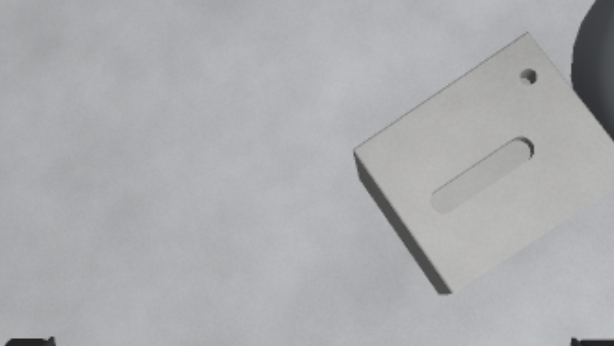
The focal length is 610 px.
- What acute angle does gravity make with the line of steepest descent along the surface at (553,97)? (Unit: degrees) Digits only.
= 90
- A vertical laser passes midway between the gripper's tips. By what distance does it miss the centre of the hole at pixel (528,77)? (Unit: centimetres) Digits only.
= 9.5
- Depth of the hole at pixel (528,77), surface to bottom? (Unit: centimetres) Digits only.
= 0.7
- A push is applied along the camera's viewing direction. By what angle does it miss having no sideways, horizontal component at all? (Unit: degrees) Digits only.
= 14
